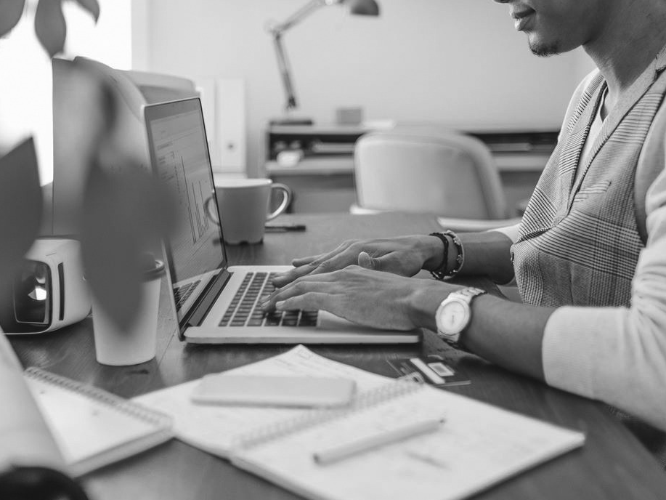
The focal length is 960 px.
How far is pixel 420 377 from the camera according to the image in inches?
37.1

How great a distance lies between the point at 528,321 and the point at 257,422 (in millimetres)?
289

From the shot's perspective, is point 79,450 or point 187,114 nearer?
point 79,450

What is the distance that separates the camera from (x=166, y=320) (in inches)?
46.9

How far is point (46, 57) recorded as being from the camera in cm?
33

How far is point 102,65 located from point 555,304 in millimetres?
993

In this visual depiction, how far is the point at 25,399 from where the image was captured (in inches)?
23.6

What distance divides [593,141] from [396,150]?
4.82 ft

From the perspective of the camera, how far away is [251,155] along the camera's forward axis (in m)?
4.11

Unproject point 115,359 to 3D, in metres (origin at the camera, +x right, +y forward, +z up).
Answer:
(-0.22, 0.99, -0.11)

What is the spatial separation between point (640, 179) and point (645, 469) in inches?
17.6

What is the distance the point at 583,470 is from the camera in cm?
71

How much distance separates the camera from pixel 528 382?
93 centimetres

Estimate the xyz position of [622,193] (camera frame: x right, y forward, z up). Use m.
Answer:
(0.33, 1.09, 0.06)

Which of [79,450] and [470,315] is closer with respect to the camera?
[79,450]

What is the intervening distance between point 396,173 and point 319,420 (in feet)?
6.58

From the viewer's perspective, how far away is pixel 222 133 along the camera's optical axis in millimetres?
3895

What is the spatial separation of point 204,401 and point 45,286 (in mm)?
328

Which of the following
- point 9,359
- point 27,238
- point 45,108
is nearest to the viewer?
point 27,238

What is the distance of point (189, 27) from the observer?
405cm

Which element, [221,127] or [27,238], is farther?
[221,127]

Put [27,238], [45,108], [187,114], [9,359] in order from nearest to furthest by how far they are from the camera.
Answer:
1. [27,238]
2. [45,108]
3. [9,359]
4. [187,114]

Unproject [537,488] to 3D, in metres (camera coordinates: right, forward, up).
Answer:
(0.14, 0.68, -0.17)
